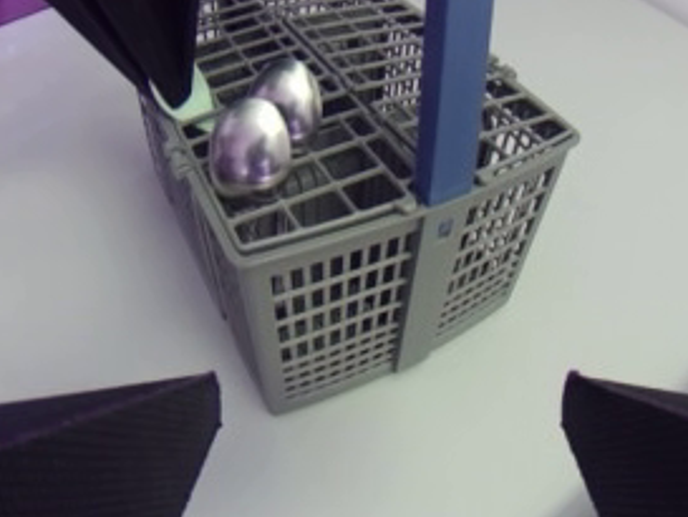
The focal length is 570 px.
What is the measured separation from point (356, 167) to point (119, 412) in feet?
0.48

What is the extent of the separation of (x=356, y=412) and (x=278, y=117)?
0.15 meters

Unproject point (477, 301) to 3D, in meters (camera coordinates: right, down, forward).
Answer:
(0.064, 0.021, 0.272)

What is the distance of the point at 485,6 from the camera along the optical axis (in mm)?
144

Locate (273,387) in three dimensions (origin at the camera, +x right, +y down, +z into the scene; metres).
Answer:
(-0.030, 0.054, 0.238)

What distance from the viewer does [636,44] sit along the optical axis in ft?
1.77

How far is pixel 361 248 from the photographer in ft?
0.61

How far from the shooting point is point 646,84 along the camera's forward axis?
47.9 cm

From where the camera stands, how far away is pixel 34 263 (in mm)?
321

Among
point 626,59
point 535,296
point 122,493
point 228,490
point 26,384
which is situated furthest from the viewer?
point 626,59

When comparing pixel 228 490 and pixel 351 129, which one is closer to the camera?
pixel 351 129

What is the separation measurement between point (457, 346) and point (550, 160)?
0.388 ft

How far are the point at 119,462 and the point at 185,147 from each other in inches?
6.05

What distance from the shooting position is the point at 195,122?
21.8cm

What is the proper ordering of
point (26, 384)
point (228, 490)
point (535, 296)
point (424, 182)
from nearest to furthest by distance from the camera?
1. point (424, 182)
2. point (228, 490)
3. point (26, 384)
4. point (535, 296)

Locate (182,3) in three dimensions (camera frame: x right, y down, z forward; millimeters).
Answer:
(-57, -86, 177)

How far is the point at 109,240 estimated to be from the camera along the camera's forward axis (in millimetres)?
335

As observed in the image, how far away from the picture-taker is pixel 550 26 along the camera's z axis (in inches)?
21.40

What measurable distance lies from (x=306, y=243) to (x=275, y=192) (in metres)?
0.02

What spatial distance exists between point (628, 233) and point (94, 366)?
1.101 ft

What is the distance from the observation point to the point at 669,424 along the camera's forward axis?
6.5 centimetres

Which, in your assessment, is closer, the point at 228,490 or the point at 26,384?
the point at 228,490

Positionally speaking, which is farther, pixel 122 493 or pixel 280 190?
pixel 280 190
